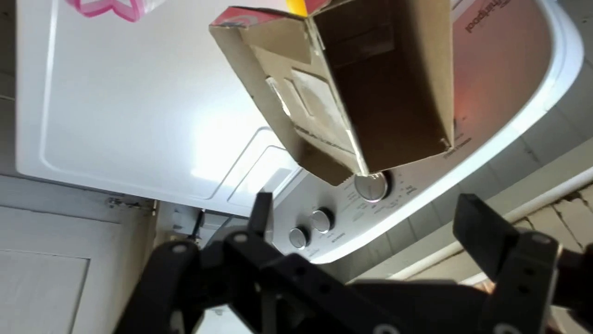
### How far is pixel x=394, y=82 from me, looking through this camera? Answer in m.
0.508 m

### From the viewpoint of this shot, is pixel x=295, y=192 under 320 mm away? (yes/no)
no

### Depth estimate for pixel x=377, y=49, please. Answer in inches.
20.7 in

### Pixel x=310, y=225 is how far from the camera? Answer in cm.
74.7 cm

